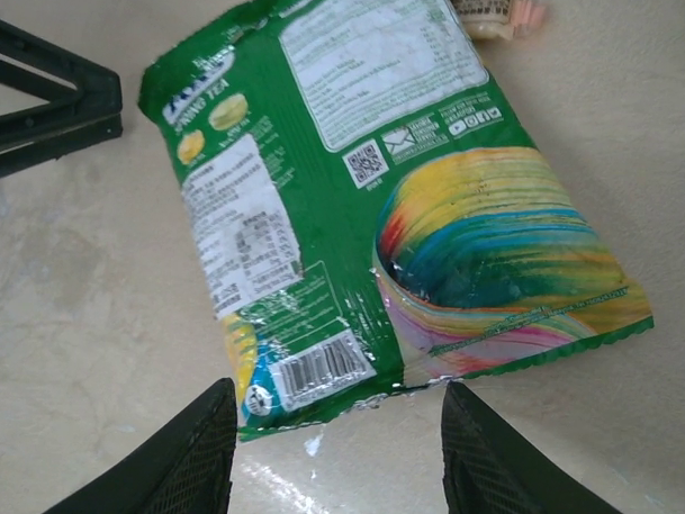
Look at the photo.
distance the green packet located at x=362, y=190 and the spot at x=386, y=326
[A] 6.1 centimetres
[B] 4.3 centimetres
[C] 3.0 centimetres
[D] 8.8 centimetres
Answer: [B] 4.3 centimetres
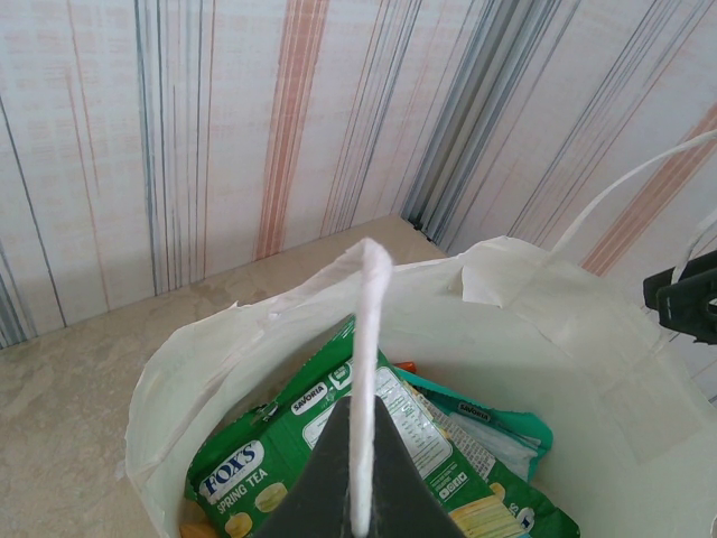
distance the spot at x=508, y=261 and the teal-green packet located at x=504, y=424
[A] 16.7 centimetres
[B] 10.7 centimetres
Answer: [B] 10.7 centimetres
